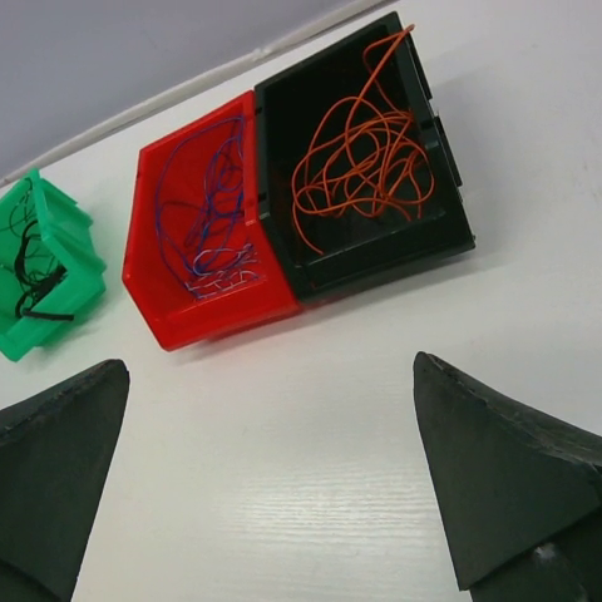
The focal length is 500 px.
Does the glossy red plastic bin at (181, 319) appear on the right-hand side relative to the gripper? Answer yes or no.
No.
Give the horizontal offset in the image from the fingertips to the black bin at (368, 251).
2.3 inches right.
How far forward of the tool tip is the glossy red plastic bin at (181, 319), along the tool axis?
5.8 inches.
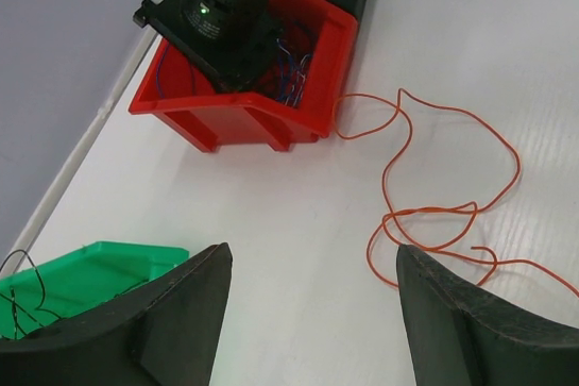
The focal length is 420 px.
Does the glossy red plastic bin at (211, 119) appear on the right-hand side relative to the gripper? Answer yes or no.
No.
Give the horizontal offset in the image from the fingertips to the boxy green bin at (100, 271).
7.2 inches left.
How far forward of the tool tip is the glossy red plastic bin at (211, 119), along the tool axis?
8.0 inches.
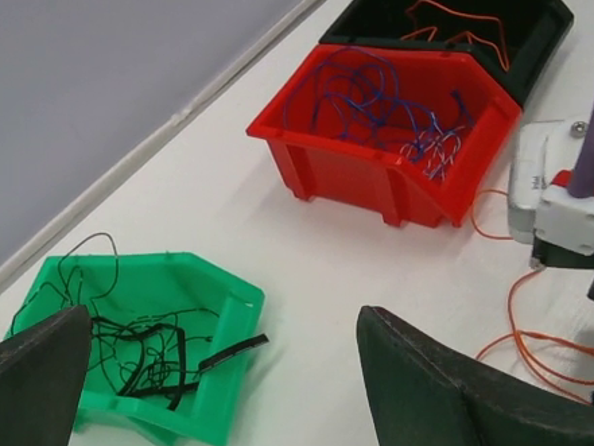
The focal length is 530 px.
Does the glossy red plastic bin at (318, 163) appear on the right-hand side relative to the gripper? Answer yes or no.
Yes.
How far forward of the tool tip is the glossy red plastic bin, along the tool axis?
9.7 inches.
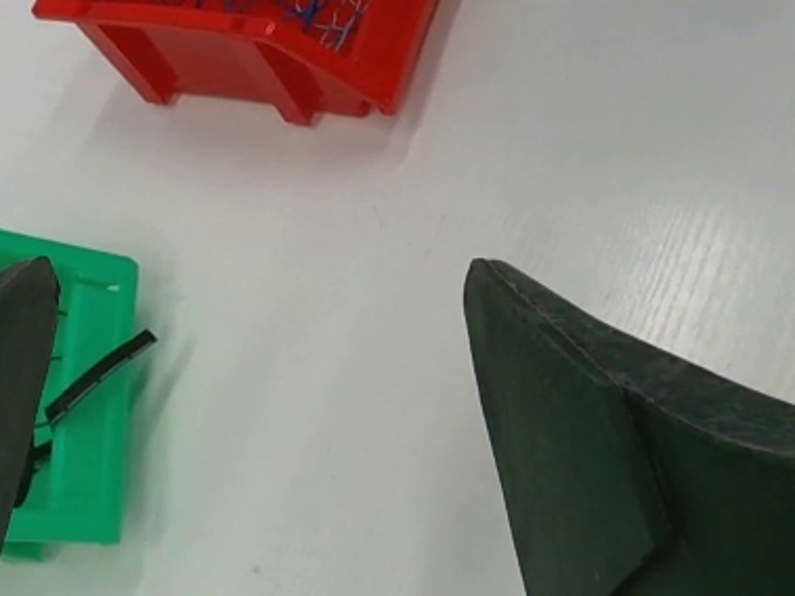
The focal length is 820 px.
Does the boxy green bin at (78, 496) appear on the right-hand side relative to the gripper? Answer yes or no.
No.
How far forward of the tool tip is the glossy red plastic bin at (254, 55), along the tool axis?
7.6 inches.
